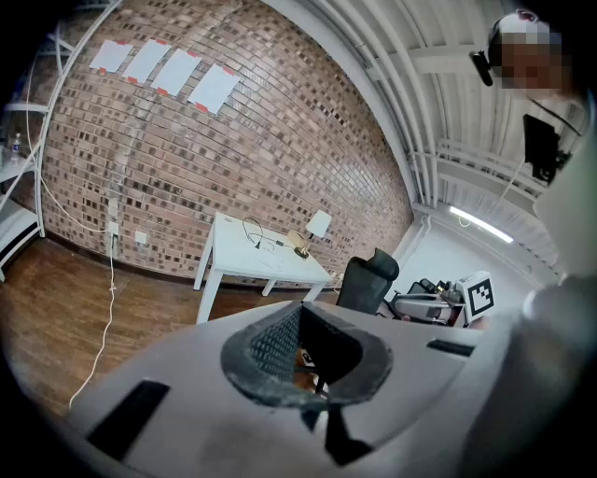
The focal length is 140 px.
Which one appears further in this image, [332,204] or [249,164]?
[332,204]

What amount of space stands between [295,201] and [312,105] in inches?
32.58

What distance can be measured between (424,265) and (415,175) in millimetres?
2062

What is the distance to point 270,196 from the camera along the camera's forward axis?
1112 mm

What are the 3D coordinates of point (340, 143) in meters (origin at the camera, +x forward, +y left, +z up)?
(1.177, -0.400, 0.871)

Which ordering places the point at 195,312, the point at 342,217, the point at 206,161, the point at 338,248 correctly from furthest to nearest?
the point at 338,248, the point at 342,217, the point at 195,312, the point at 206,161

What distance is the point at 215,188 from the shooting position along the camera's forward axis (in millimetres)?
874

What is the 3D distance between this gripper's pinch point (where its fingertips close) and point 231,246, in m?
0.659

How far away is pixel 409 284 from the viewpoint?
9.135ft

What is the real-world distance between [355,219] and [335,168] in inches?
32.33

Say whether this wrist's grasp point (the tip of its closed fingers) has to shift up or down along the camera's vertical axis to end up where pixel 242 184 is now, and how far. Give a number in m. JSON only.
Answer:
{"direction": "up", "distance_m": 0.421}

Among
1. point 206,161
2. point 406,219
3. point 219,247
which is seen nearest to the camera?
point 219,247

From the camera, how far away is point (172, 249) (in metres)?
0.876

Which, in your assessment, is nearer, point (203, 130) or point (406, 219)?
point (203, 130)

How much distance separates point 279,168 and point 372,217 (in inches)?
65.53

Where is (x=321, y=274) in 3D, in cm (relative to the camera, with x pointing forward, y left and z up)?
(99.0, -16.2, -28.6)

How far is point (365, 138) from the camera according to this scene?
1.279m

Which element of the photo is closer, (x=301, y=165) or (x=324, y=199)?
(x=301, y=165)

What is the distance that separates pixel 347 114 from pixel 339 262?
1914 millimetres

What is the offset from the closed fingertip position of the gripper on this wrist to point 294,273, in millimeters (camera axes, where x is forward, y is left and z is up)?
(685, 35, -169)

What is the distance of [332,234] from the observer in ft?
5.667

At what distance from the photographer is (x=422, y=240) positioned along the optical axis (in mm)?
2826

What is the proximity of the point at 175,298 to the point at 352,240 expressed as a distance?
7.148 ft

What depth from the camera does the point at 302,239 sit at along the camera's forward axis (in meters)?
1.225

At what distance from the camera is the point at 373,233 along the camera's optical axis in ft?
7.494

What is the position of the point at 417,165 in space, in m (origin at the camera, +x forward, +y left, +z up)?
(1.669, -1.834, 1.068)

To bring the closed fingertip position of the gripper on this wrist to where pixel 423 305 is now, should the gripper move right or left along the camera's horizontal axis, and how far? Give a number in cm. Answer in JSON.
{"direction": "right", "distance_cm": 21.0}
